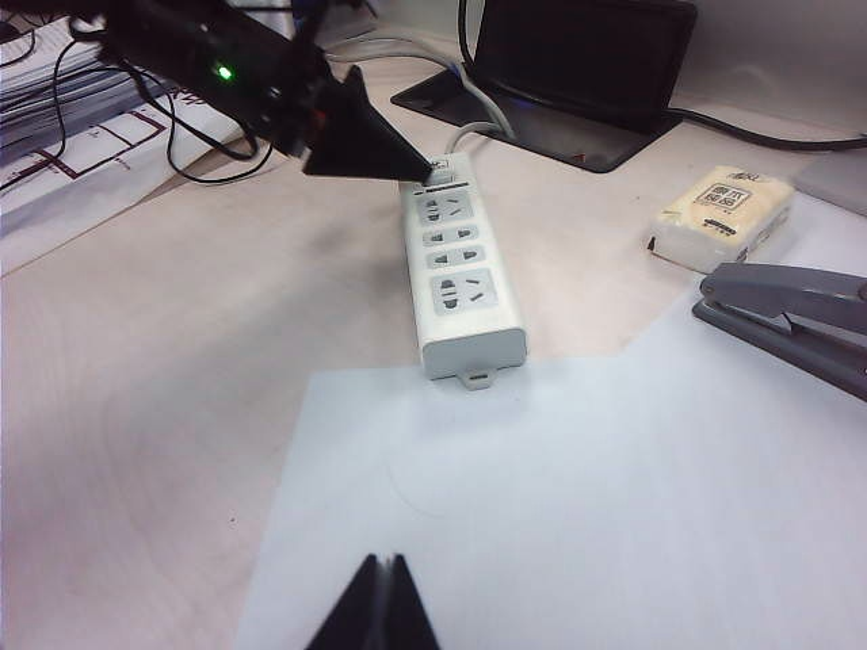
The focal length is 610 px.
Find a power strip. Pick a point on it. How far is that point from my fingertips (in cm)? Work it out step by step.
Where the fingertips would meet: at (383, 562), depth: about 9.6 cm
Power strip: at (468, 318), depth: about 32.1 cm
Forward = object depth - fingertip depth = 32.1 - 9.6 = 22.5 cm
Right of the fingertips: about 2.3 cm
Down from the fingertips: about -3.9 cm
Straight-line distance = sqrt(forward^2 + right^2 + down^2) = sqrt(22.5^2 + 2.3^2 + (-3.9)^2) = 23.0 cm
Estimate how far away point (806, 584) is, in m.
0.236
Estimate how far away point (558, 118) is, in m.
0.551
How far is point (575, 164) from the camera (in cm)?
48.6
